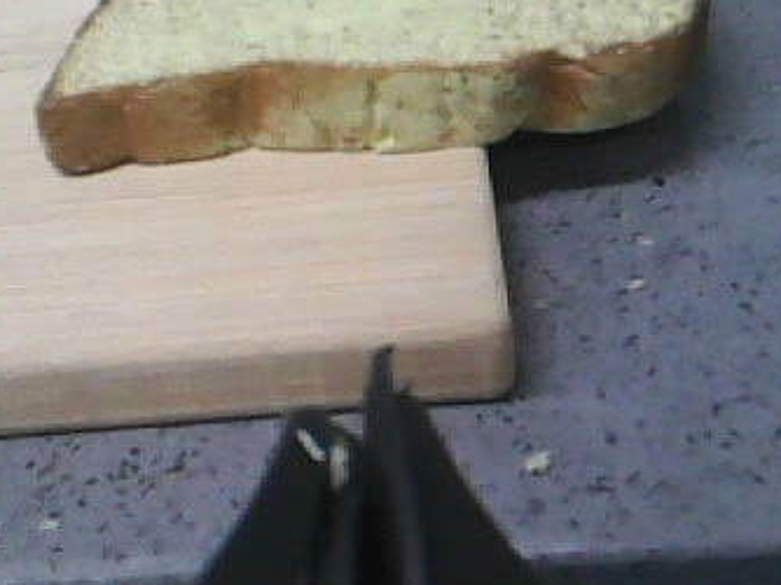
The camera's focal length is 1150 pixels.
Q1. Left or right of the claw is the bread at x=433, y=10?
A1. Right

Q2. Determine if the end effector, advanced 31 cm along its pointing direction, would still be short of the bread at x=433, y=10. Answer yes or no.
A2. No

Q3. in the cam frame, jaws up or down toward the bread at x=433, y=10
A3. Up

